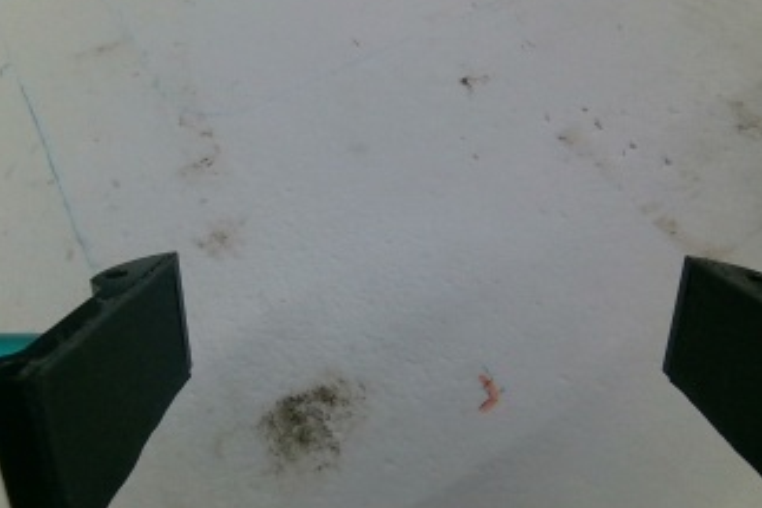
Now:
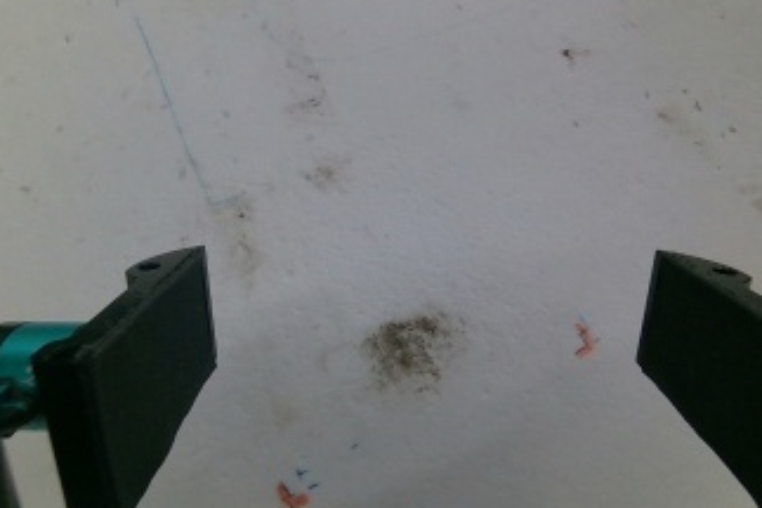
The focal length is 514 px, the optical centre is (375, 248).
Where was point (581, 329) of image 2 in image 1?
[485, 381]
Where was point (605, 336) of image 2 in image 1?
[509, 386]
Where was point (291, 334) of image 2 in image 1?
[184, 422]
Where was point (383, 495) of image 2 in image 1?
out of view
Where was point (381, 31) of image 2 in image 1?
[276, 77]
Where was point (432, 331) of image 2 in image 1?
[331, 401]
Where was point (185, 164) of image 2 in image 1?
[72, 244]
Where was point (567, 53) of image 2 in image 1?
[465, 81]
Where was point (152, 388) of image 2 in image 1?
on the gripper
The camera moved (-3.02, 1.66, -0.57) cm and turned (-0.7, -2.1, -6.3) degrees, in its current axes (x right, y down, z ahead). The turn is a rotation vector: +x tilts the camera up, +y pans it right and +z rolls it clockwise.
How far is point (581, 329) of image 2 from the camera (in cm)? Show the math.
Same point in image 1: (485, 381)
Lens distortion: small
With the camera's turn undone = (485, 381) rotated by (0.7, 2.1, 6.3) degrees = (489, 388)
Parallax in x = 489 - 581 = -92 px
Pixels from centre = 489 - 375 = 114 px
Depth = (focal length * move right - pixels from centre * move ahead) / parallax = (514 * (-3.02) - 114 * (-0.57)) / (-92) = (-1552.28 - (-64.98)) / (-92) = -1487.3 / (-92) = 16.2 cm
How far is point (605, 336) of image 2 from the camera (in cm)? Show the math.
Same point in image 1: (509, 386)
Lens distortion: small
With the camera's turn undone = (509, 386) rotated by (0.7, 2.1, 6.3) degrees = (513, 396)
Parallax in x = 513 - 605 = -92 px
Pixels from centre = 513 - 375 = 138 px
Depth = (focal length * move right - pixels from centre * move ahead) / parallax = (514 * (-3.02) - 138 * (-0.57)) / (-92) = (-1552.28 - (-78.66)) / (-92) = -1473.62 / (-92) = 16.0 cm
